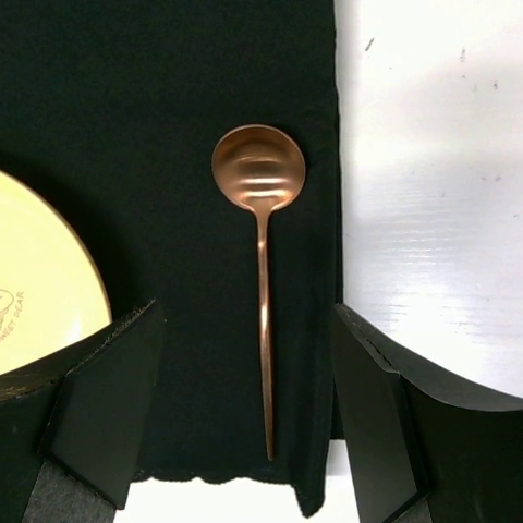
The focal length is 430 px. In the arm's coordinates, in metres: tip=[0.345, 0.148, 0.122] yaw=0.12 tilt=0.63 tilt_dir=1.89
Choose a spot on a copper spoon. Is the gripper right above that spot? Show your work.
Copper spoon: at (263, 272)
Going straight down, the gripper lands at: (277, 249)
Offset right in the picture ≈ -0.008 m
Offset up in the picture ≈ -0.014 m
Picture right, in the arm's axes = (cos(yaw), sin(yaw)) = (cos(0.12), sin(0.12)) = (0.993, 0.120)
Picture up, in the arm's axes = (-sin(yaw), cos(yaw)) = (-0.120, 0.993)
Move = offset right * picture right + offset up * picture up = -0.008 * (0.993, 0.120) + (-0.014) * (-0.120, 0.993) = (-0.006, -0.015) m
Target = tip + move = (0.345, 0.148) + (-0.006, -0.015) = (0.339, 0.133) m
Distance to move = sqrt((-0.006)^2 + (-0.015)^2) = 0.016 m
Lined up (within 0.02 m)? 0.016 < 0.02, so yes
